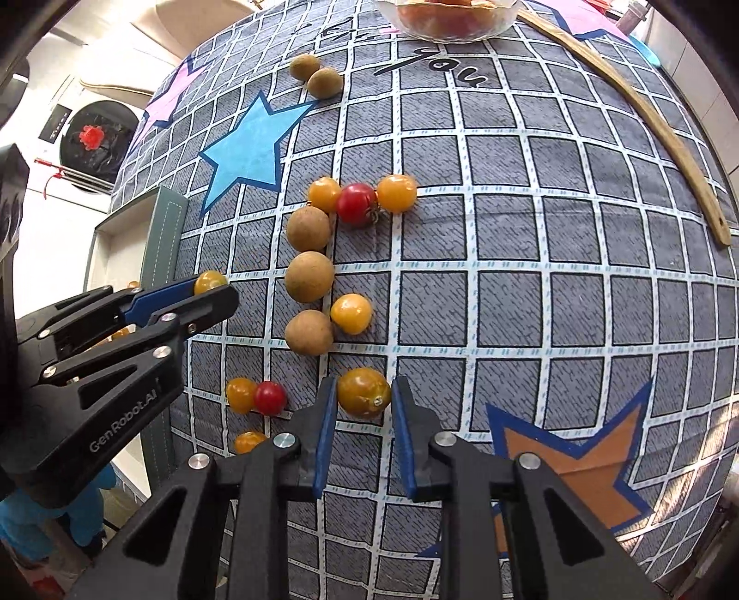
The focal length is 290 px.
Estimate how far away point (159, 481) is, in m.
0.172
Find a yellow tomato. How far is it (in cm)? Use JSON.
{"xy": [351, 313], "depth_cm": 13.7}
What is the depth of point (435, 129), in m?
0.145
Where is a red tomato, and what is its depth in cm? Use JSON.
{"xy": [357, 203], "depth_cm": 13.8}
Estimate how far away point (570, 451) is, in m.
0.108
